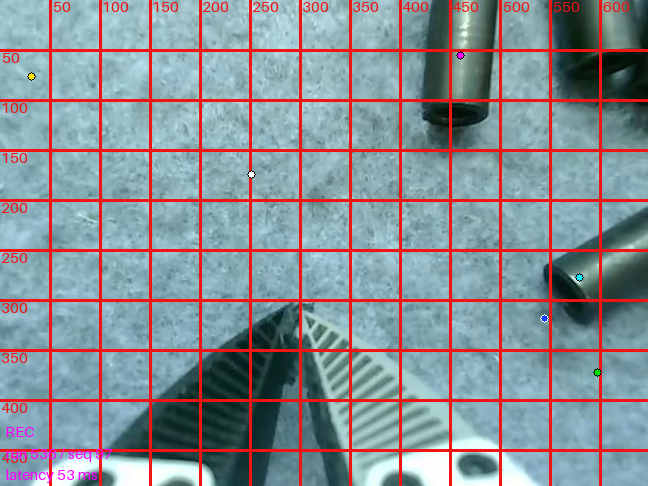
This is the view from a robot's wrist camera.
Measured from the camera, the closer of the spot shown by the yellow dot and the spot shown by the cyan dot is the spot shown by the cyan dot.
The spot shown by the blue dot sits 5 inches from the camera.
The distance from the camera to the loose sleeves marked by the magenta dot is 5 inches.
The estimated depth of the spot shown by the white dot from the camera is 6 inches.
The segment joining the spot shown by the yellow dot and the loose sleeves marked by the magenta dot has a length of 5 inches.
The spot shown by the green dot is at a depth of 5 inches.
